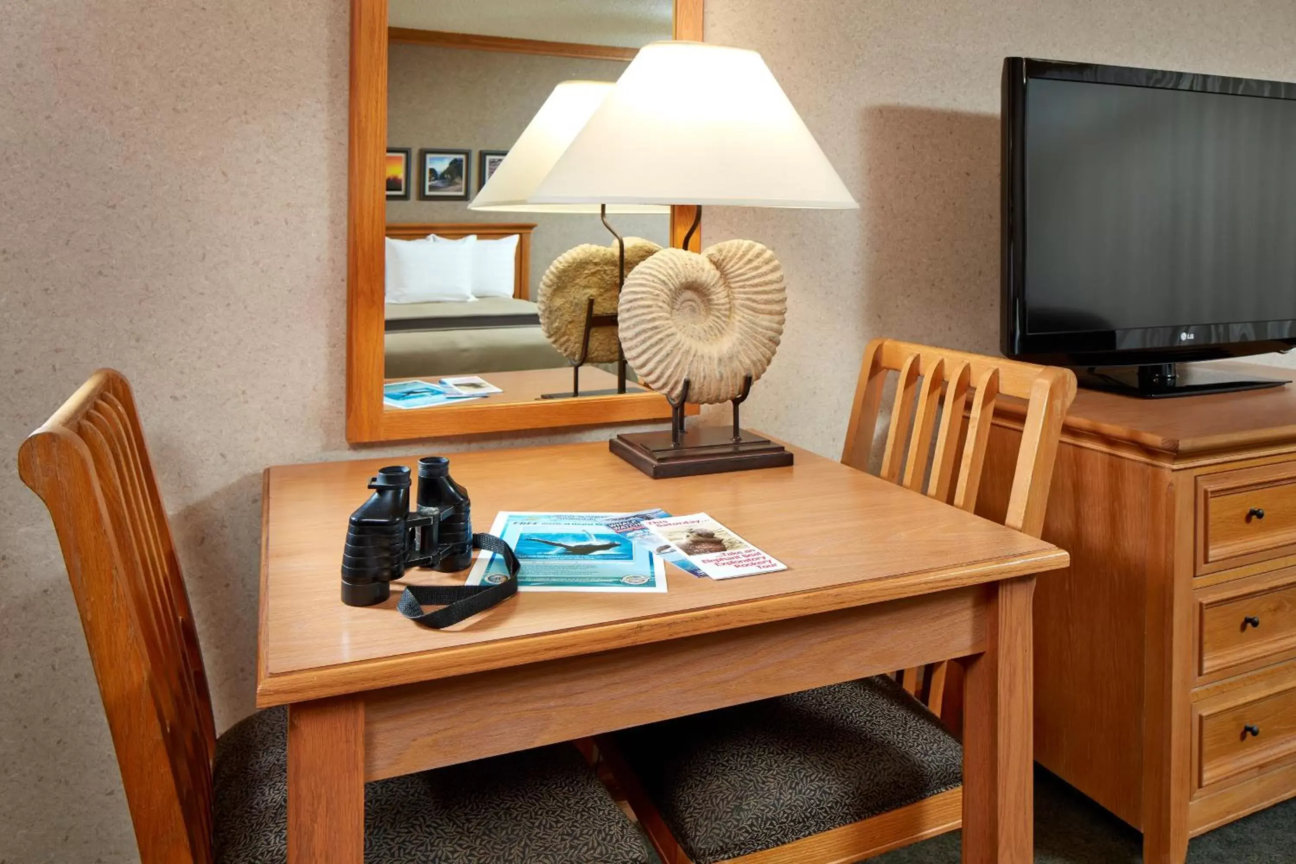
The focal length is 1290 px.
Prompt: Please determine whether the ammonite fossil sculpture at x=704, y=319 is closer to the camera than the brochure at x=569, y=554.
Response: nope

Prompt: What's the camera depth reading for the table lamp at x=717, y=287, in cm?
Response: approximately 189 centimeters

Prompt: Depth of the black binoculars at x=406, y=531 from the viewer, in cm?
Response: approximately 142 centimeters

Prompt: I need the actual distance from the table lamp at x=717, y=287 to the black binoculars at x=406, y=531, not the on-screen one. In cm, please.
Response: approximately 68 centimeters

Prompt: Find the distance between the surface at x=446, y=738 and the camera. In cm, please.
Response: approximately 133 centimeters

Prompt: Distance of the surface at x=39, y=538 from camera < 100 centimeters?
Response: nope

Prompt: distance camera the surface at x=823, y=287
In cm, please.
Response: approximately 229 centimeters

